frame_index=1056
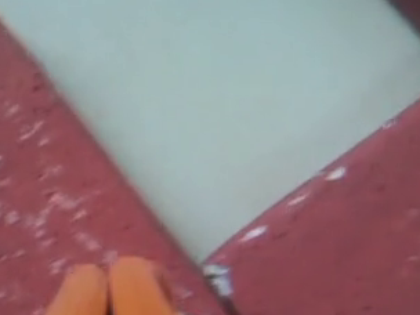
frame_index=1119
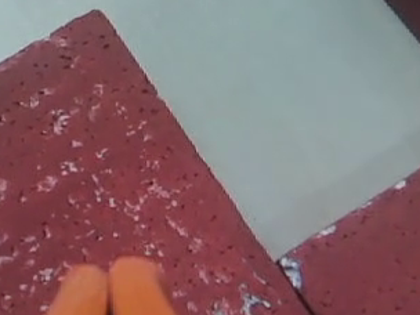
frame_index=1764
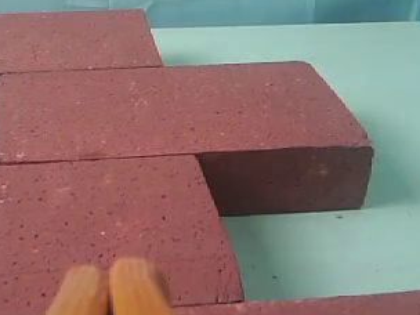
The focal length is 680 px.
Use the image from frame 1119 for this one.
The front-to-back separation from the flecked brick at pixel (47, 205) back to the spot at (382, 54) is 81 millimetres.
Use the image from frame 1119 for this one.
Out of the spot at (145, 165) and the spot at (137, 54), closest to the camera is the spot at (145, 165).
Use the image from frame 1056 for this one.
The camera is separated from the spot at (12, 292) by 200 millimetres.
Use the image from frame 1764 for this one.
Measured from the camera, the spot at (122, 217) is 355 millimetres away.
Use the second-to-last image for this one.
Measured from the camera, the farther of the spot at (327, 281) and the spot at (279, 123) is the spot at (279, 123).
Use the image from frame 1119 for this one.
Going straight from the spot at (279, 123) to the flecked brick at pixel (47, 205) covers 114 millimetres.
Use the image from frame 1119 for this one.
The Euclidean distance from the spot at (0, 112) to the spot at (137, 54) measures 83 millimetres.
